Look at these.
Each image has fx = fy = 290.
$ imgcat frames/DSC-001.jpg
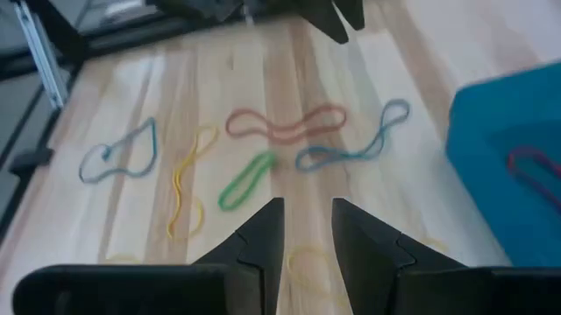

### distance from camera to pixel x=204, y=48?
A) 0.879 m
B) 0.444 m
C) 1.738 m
B

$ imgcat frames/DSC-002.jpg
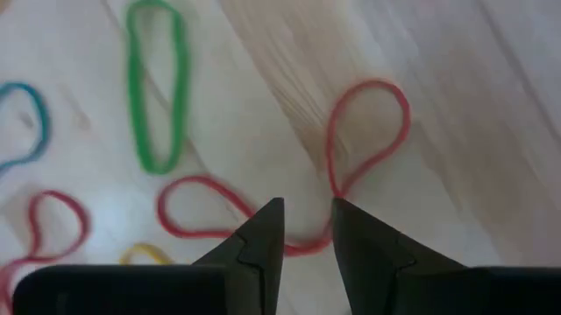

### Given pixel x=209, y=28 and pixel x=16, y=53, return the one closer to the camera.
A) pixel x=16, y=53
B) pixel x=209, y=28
B

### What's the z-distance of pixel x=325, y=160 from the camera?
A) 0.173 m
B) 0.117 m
B

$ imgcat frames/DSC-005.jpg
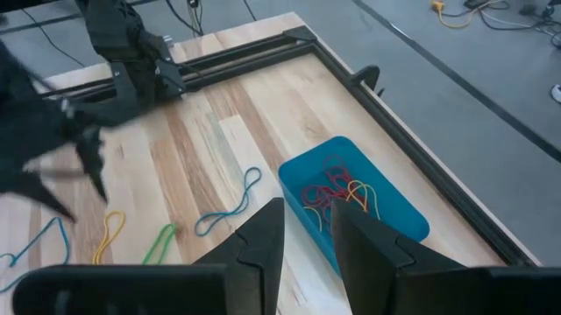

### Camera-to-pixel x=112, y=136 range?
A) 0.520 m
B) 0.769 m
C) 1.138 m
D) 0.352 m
A

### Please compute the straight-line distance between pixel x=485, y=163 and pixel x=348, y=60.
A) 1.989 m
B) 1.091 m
B

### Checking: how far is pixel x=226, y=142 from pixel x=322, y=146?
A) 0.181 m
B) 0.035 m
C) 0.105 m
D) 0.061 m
A

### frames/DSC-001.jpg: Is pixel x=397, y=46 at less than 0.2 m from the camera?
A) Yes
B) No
B

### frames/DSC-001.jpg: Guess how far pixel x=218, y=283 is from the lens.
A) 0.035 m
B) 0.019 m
A

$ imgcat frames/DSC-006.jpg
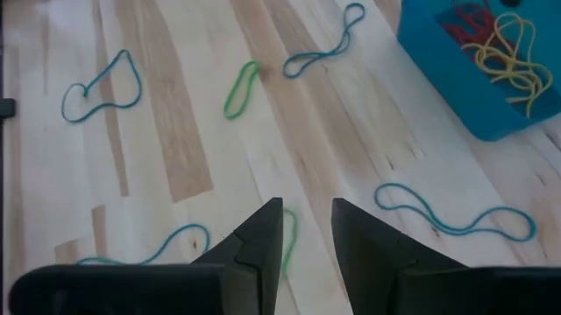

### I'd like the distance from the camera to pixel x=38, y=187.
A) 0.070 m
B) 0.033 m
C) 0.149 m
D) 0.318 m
D

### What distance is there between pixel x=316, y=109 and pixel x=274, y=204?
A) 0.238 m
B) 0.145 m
A

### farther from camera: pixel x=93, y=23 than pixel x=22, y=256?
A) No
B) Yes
B

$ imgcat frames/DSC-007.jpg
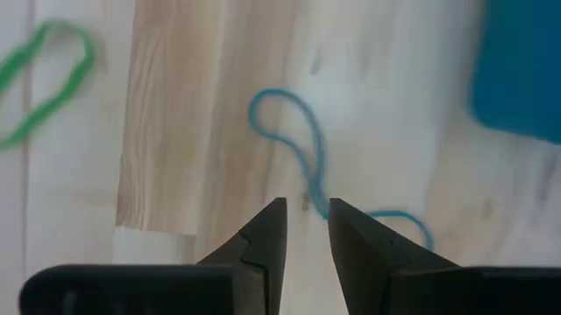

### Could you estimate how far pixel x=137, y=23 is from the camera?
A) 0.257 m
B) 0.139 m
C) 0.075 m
B

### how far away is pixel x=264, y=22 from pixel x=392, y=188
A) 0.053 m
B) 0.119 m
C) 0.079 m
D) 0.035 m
B

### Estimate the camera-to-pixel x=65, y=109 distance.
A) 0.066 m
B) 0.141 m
B

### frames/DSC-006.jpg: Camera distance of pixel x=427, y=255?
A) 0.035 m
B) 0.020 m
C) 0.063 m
C

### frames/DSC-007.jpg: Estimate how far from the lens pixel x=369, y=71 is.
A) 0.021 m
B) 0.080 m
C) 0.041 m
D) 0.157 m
D

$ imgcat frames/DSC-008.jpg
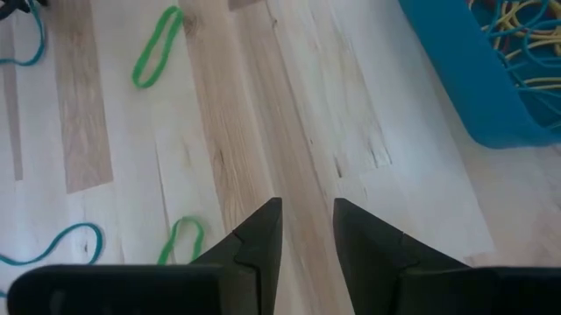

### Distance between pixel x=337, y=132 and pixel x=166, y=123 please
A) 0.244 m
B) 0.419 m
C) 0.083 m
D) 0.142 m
D

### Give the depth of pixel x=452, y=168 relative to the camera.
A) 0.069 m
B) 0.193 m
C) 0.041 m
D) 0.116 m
B

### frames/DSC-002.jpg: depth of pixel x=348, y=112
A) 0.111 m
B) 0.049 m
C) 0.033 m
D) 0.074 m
A

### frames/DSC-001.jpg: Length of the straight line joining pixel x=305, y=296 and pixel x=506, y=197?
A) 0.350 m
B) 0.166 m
B

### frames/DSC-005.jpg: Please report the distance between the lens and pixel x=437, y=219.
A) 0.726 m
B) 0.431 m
B

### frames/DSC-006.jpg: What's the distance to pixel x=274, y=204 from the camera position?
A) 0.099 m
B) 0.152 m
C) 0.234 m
A

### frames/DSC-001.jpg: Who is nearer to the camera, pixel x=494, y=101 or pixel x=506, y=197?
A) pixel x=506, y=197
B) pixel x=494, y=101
A

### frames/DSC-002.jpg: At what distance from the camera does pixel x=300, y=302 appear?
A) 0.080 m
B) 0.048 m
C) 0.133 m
C

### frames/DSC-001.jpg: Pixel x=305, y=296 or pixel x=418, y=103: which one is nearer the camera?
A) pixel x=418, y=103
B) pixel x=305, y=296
B

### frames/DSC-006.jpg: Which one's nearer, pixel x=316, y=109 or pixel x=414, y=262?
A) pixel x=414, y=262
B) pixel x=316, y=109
A

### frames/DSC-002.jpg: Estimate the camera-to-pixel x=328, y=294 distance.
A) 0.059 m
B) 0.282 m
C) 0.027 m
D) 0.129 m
D

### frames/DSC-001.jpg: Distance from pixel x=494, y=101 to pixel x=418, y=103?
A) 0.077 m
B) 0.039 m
A

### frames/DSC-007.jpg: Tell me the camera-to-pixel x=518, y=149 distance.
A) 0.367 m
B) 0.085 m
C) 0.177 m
C

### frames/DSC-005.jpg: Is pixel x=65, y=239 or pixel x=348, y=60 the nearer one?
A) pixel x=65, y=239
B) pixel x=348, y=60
A

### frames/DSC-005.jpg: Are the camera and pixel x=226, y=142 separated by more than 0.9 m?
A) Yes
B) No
B

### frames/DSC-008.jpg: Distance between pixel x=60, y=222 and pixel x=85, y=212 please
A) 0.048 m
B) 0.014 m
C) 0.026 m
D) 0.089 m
C

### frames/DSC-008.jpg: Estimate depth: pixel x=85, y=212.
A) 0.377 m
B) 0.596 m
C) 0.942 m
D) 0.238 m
D

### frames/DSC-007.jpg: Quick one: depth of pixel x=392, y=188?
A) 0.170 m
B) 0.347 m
A

